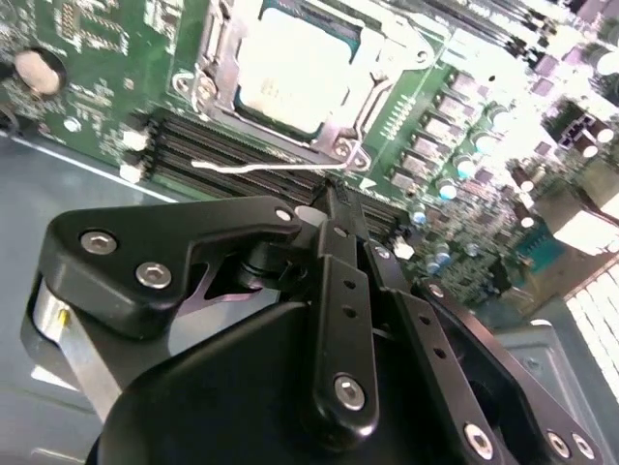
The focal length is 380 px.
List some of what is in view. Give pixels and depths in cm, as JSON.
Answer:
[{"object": "cpu", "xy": [301, 69], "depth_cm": 16.4}]

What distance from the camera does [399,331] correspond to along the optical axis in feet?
0.306

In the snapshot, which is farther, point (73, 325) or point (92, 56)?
point (92, 56)

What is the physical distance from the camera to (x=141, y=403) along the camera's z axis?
0.183 feet

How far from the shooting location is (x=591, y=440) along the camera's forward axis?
0.284ft

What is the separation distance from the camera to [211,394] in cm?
6.2

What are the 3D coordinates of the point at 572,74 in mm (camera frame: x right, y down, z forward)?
(111, -65, 160)

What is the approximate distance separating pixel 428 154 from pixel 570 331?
10.7 cm

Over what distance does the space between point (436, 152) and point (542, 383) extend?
0.114 m

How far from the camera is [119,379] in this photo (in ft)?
0.212

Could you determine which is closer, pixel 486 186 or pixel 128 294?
pixel 128 294

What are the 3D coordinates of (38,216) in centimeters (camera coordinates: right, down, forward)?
(-12.8, -0.6, 17.9)

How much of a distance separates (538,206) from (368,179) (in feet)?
0.290

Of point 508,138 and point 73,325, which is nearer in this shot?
point 73,325

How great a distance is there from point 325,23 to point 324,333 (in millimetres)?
131

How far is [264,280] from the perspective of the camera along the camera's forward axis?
0.373ft

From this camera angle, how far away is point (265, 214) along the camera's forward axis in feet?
0.369

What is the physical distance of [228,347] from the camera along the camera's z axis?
7.2cm
